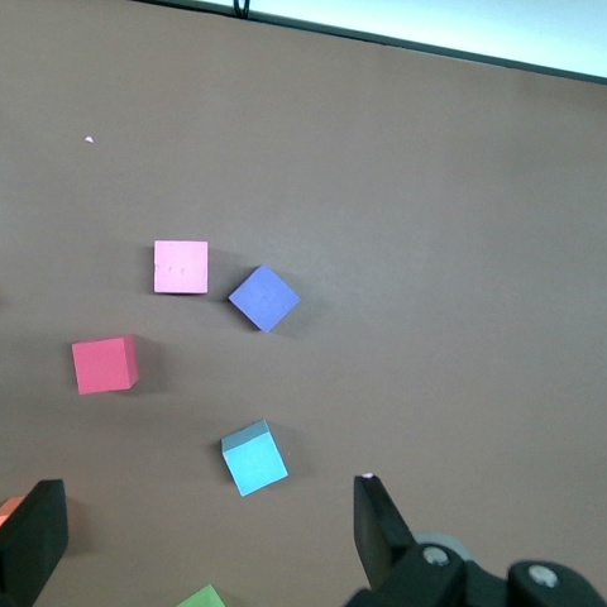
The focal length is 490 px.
1. Give me the in-plane correction for aiming the gripper at the blue block @ <263, 297>. Reply in plain English.
To line the gripper up with the blue block @ <263, 297>, it should move 1.5 inches right and 0.8 inches up.
2. Which direction and how far sideways to align the fingertips with the pink block @ <106, 367>? Reply in plain English.
The side-to-side move that centers the gripper on the pink block @ <106, 367> is 5.6 inches left.
3. Is the pink block @ <106, 367> beyond where the jaws end up after a 30 inches advance along their pointing direction? (yes/no)
no
4. Question for the scene: gripper goes 34 inches ahead in its facing direction — is the blue block @ <263, 297> still beyond it? (yes/no)
no
